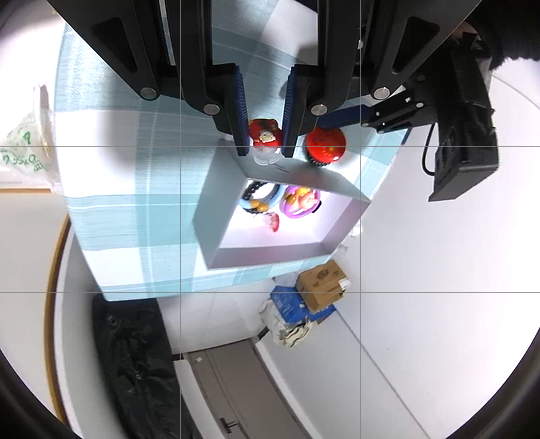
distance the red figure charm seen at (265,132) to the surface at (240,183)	3.7 cm
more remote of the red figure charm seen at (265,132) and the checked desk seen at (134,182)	The checked desk
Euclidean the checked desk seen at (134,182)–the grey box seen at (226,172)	8.3 cm
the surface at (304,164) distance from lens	21.6 cm
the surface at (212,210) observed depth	16.7 cm
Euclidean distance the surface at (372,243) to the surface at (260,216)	106.8 cm
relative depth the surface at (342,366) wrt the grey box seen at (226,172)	99.4 cm
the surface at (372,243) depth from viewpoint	108.5 cm
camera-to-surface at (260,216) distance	25.0 cm
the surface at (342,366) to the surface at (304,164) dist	167.1 cm
